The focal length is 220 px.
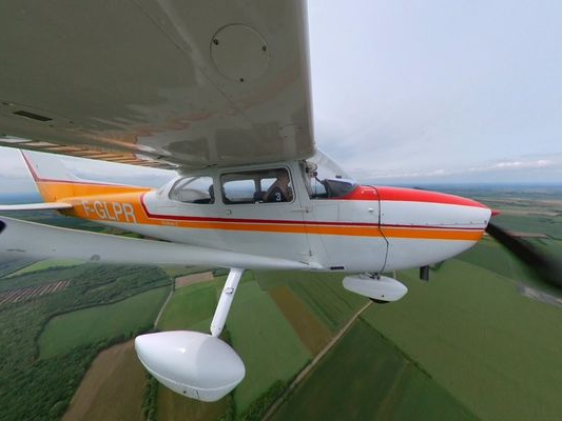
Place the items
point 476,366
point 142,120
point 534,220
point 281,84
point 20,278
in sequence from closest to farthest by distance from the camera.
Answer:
1. point 281,84
2. point 142,120
3. point 476,366
4. point 20,278
5. point 534,220

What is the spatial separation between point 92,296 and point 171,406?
11087 mm

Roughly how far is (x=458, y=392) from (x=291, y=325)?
18.3ft

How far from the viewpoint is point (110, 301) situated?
1303 cm

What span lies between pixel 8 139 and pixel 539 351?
1408 cm

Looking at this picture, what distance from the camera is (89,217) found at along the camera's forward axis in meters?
3.53

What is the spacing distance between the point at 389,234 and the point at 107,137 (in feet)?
7.39

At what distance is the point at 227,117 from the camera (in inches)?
46.4

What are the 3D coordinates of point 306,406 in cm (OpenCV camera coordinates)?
(75, 567, 623)

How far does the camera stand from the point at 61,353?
9339 mm

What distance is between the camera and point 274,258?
214cm

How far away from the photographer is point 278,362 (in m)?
7.19

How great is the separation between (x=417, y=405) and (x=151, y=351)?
7768 mm

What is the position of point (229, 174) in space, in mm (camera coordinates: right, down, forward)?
(-498, -357, 2146)

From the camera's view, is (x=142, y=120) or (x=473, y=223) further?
(x=473, y=223)

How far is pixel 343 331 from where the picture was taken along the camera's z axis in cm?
874

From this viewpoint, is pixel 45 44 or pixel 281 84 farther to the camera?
pixel 281 84

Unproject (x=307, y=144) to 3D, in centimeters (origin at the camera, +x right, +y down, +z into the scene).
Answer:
(21, -50, 164)

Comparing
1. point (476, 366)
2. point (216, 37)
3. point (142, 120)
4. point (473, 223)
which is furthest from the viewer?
point (476, 366)

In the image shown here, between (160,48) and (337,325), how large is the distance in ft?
33.7

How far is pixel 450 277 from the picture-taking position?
1175 centimetres

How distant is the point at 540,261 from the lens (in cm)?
211
